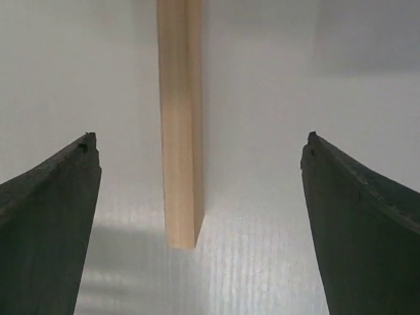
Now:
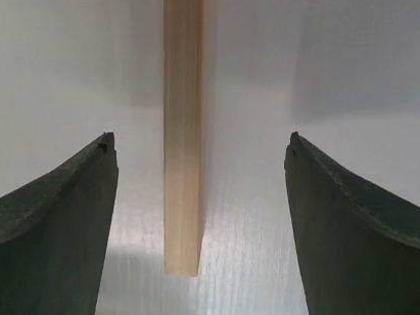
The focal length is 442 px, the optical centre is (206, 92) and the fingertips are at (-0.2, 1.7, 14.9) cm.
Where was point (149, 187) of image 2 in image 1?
[150, 162]
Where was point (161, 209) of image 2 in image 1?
[161, 184]
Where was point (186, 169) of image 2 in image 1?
[181, 149]
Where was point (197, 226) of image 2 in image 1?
[194, 202]
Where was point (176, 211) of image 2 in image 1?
[174, 186]
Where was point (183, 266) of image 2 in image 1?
[183, 239]
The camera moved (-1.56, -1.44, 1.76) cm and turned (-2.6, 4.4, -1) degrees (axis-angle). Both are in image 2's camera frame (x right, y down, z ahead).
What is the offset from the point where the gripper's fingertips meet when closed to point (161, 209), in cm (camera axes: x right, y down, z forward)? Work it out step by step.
Match in image 1: (161, 184)
Lens distortion: small
With the camera's turn undone = (161, 184) rotated by (2.6, -4.4, 1) degrees = (125, 163)
Disparity in y = 163 - 209 = -46 px
Pixels from centre = 163 - 92 = 71 px
Depth = (focal length * move down - pixels from centre * move ahead) / disparity = (442 * (-1.44) - 71 * 1.76) / (-46) = (-636.48 - 124.96) / (-46) = -761.44 / (-46) = 16.6 cm
Right of the camera = (x - centre x) * depth / focal length = (161 - 206) * 16.6 / 442 = -1.7 cm
Down from the camera = (y - centre y) * depth / focal length = (209 - 92) * 16.6 / 442 = 4.4 cm
Offset = (right, down, depth) - fingertips = (-1.7, 4.4, 16.6) - (-0.2, 1.7, 14.9) = (-1.5, 2.7, 1.7) cm
If I closed now, would that point be between the fingertips? no
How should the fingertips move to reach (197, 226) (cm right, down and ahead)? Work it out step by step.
Match in image 1: (194, 202)
Lens distortion: small
With the camera's turn undone = (194, 202) rotated by (2.6, -4.4, 1) degrees = (158, 181)
Disparity in y = 181 - 226 = -45 px
Pixels from centre = 181 - 92 = 89 px
Depth = (focal length * move down - pixels from centre * move ahead) / disparity = (442 * (-1.44) - 89 * 1.76) / (-45) = (-636.48 - 156.64) / (-45) = -793.12 / (-45) = 17.6 cm
Right of the camera = (x - centre x) * depth / focal length = (197 - 206) * 17.6 / 442 = -0.4 cm
Down from the camera = (y - centre y) * depth / focal length = (226 - 92) * 17.6 / 442 = 5.3 cm
Offset = (right, down, depth) - fingertips = (-0.4, 5.3, 17.6) - (-0.2, 1.7, 14.9) = (-0.2, 3.6, 2.7) cm
If I closed now, would that point be between the fingertips? no
